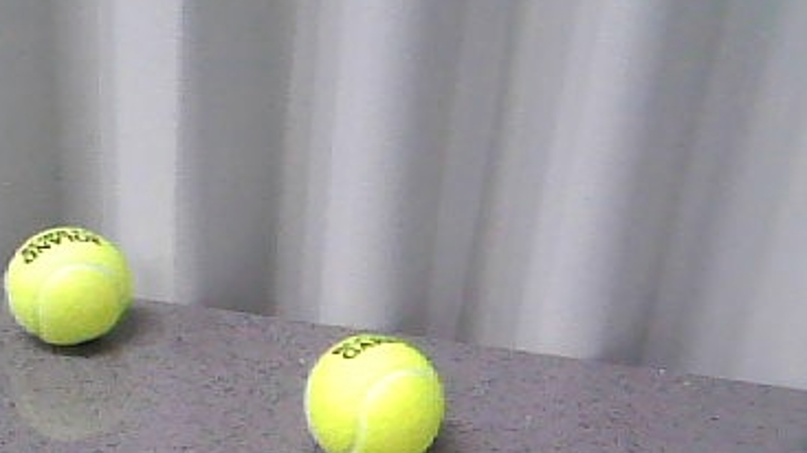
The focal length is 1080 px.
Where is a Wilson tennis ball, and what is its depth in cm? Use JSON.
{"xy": [64, 280], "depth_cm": 58.9}
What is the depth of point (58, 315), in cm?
59.3
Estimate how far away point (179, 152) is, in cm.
63.7
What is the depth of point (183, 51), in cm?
61.0
